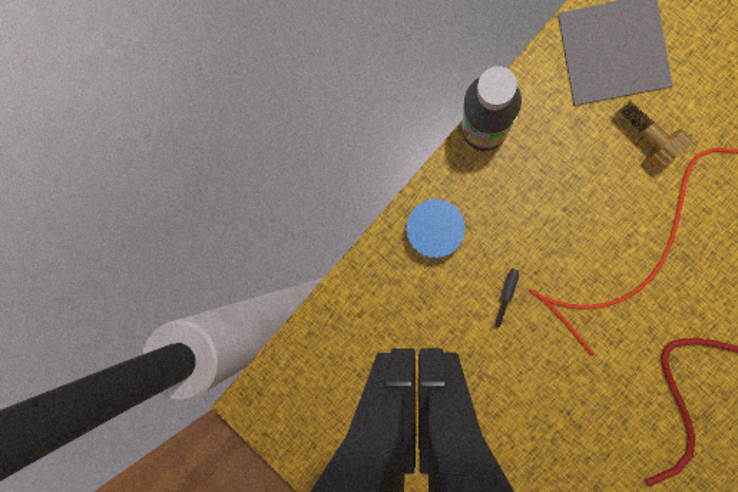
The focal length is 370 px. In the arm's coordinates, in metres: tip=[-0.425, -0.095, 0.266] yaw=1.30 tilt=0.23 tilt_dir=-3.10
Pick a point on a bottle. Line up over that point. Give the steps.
Bottle: at (490, 108)
Going straight down, the gripper lands at: (444, 276)
Error right in the picture ≈ 0.041 m
Error up in the picture ≈ 0.147 m
Picture right, in the arm's axes = (cos(yaw), sin(yaw)) = (cos(1.30), sin(1.30)) = (0.267, 0.964)
Picture up, in the arm's axes = (-sin(yaw), cos(yaw)) = (-0.964, 0.267)
Move = error right × picture right + error up × picture up = 0.041 × (0.267, 0.964) + 0.147 × (-0.964, 0.267) = (-0.131, 0.079) m
New position = tip + move = (-0.425, -0.095) + (-0.131, 0.079) = (-0.556, -0.016) m
Length of the move = √((-0.131)² + 0.079²) = 0.153 m
Already lined up (within 0.02 m)? 0.153 ≥ 0.02, so no
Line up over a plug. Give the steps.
Plug: at (508, 294)
Going straight down, the gripper lands at: (444, 276)
Error right in the picture ≈ 0.067 m
Error up in the picture ≈ -0.017 m
Picture right, in the arm's axes = (cos(yaw), sin(yaw)) = (cos(1.30), sin(1.30)) = (0.267, 0.964)
Picture up, in the arm's axes = (-sin(yaw), cos(yaw)) = (-0.964, 0.267)
Move = error right × picture right + error up × picture up = 0.067 × (0.267, 0.964) + (-0.017) × (-0.964, 0.267) = (0.034, 0.060) m
New position = tip + move = (-0.425, -0.095) + (0.034, 0.060) = (-0.391, -0.035) m
Length of the move = √(0.034² + 0.060²) = 0.069 m
Already lined up (within 0.02 m)? 0.069 ≥ 0.02, so no
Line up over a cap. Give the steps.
Cap: at (436, 228)
Going straight down, the gripper lands at: (444, 276)
Error right in the picture ≈ -0.006 m
Error up in the picture ≈ 0.052 m
Picture right, in the arm's axes = (cos(yaw), sin(yaw)) = (cos(1.30), sin(1.30)) = (0.267, 0.964)
Picture up, in the arm's axes = (-sin(yaw), cos(yaw)) = (-0.964, 0.267)
Move = error right × picture right + error up × picture up = -0.006 × (0.267, 0.964) + 0.052 × (-0.964, 0.267) = (-0.052, 0.008) m
New position = tip + move = (-0.425, -0.095) + (-0.052, 0.008) = (-0.477, -0.087) m
Length of the move = √((-0.052)² + 0.008²) = 0.053 m
Already lined up (within 0.02 m)? 0.053 ≥ 0.02, so no
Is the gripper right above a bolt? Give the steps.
Bolt: at (657, 135)
Going straight down, the gripper lands at: (444, 276)
Error right in the picture ≈ 0.209 m
Error up in the picture ≈ 0.142 m
Picture right, in the arm's axes = (cos(yaw), sin(yaw)) = (cos(1.30), sin(1.30)) = (0.267, 0.964)
Picture up, in the arm's axes = (-sin(yaw), cos(yaw)) = (-0.964, 0.267)
Move = error right × picture right + error up × picture up = 0.209 × (0.267, 0.964) + 0.142 × (-0.964, 0.267) = (-0.081, 0.239) m
New position = tip + move = (-0.425, -0.095) + (-0.081, 0.239) = (-0.506, 0.144) m
Length of the move = √((-0.081)² + 0.239²) = 0.252 m
Lined up (within 0.02 m)? 0.252 ≥ 0.02, so no
